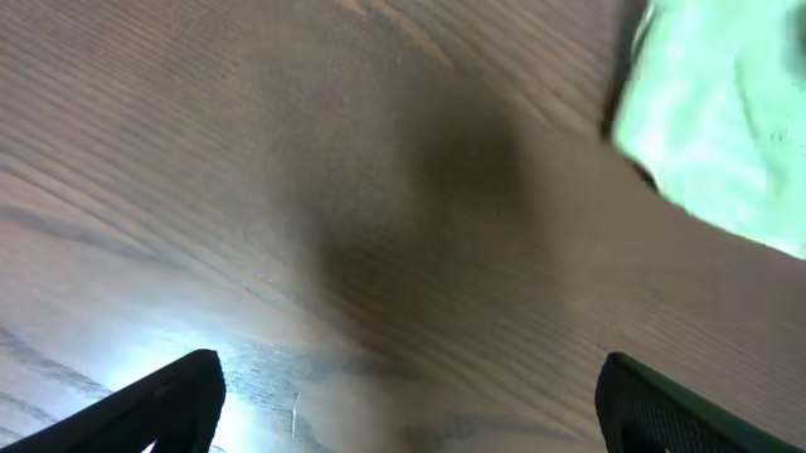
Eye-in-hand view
From the fingertips, how far forward (along the gripper axis) is the cloth located at (724, 120)? No need to be exact. Spell it out.
twenty-four centimetres
Need to align with the cloth located at (724, 120): what's my horizontal and vertical correction? No need to be exact. Spell it out.
right by twenty-four centimetres / up by one centimetre
